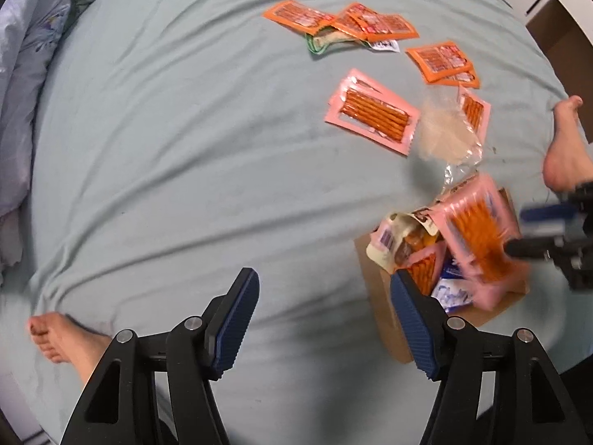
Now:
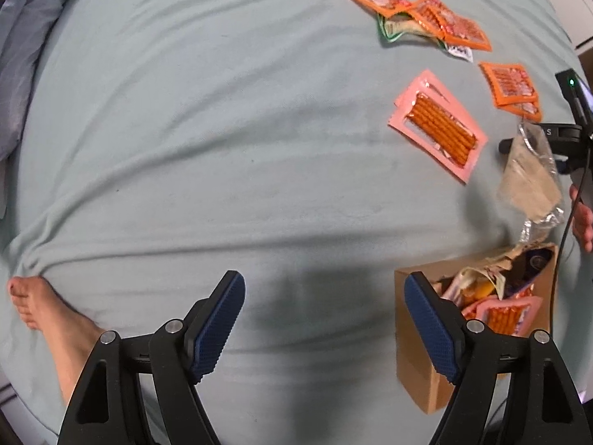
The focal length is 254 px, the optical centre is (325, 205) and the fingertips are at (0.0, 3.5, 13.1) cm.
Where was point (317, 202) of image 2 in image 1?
[276, 193]
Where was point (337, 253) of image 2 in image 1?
[298, 231]
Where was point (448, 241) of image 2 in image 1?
[400, 206]
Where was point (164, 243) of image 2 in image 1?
[162, 248]
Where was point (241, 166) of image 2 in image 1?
[213, 176]
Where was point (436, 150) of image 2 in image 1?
[372, 133]
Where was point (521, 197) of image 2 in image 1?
[438, 147]
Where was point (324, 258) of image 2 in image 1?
[288, 237]
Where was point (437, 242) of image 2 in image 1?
[389, 209]
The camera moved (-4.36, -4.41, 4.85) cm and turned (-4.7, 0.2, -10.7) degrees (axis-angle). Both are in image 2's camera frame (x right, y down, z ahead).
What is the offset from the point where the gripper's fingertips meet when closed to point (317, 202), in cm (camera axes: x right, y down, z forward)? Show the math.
In image 1: (276, 193)
Lens distortion: small
With the camera's turn undone = (276, 193) rotated by (4.7, -0.2, 10.7) degrees = (280, 163)
Parallax in y = 163 - 202 = -39 px
Pixels from centre = 163 - 205 = -42 px
Depth = (focal length · move down - pixels from centre · move ahead) / parallax = (254 · (-4.41) - (-42) · 4.85) / (-39) = (-1120.14 - (-203.7)) / (-39) = -916.44 / (-39) = 23.5 cm
Right of the camera = (x - centre x) · depth / focal length = (317 - 325) · 23.5 / 254 = -0.7 cm
Down from the camera = (y - centre y) · depth / focal length = (202 - 205) · 23.5 / 254 = -0.3 cm
From the fingertips = (right, down, depth) - fingertips = (-0.7, -0.3, 23.5) - (0.0, 3.5, 13.1) = (-0.7, -3.8, 10.4) cm
Between the fingers? no
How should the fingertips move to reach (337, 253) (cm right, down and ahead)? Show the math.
In image 1: (298, 231)
Lens distortion: small
With the camera's turn undone = (298, 231) rotated by (4.7, -0.2, 10.7) degrees = (295, 205)
Parallax in y = 205 - 253 = -48 px
Pixels from centre = 205 - 205 = 0 px
Depth = (focal length · move down - pixels from centre · move ahead) / parallax = (254 · (-4.41) - 0 · 4.85) / (-48) = (-1120.14 - 0) / (-48) = -1120.14 / (-48) = 23.3 cm
Right of the camera = (x - centre x) · depth / focal length = (337 - 325) · 23.3 / 254 = 1.1 cm
Down from the camera = (y - centre y) · depth / focal length = (253 - 205) · 23.3 / 254 = 4.4 cm
From the fingertips = (right, down, depth) - fingertips = (1.1, 4.4, 23.3) - (0.0, 3.5, 13.1) = (1.1, 0.9, 10.2) cm
Between the fingers? no
